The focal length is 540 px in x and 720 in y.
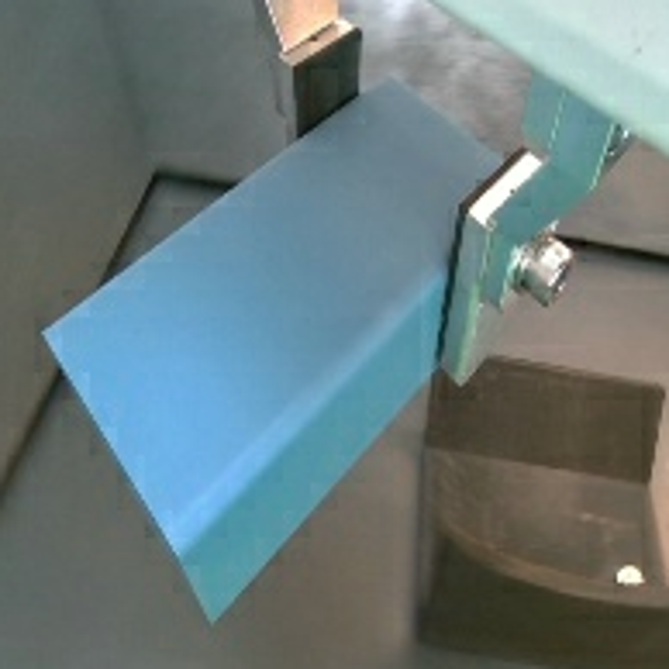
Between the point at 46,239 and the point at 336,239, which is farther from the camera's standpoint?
the point at 46,239

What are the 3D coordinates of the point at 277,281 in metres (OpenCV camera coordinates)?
(-0.012, -0.009, 0.121)

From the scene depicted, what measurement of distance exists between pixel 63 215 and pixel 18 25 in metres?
0.090

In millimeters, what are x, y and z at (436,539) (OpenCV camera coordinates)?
(49, 74, 255)

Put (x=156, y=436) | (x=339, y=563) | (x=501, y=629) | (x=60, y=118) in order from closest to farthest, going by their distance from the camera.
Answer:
1. (x=156, y=436)
2. (x=501, y=629)
3. (x=339, y=563)
4. (x=60, y=118)

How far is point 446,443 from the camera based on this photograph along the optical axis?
28.1 centimetres

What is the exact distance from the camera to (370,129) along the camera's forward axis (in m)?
0.149

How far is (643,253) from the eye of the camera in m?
0.373

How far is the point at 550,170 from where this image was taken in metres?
0.106

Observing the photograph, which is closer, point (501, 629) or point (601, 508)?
point (501, 629)

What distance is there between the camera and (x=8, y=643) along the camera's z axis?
232 millimetres

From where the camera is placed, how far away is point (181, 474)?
0.098 metres

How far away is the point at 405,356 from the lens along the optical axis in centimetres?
12.6

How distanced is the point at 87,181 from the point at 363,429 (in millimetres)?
291

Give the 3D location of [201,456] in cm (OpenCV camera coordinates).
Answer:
(-2.4, 1.7, 10.0)

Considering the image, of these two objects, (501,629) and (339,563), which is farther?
(339,563)

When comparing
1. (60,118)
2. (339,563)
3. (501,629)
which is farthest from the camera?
(60,118)

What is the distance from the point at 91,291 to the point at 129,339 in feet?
0.799

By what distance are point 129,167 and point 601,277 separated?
330 mm

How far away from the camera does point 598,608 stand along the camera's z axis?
194mm

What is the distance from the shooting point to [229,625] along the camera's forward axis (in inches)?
9.38

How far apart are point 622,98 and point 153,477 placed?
0.085 m

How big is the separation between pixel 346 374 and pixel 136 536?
0.189 meters
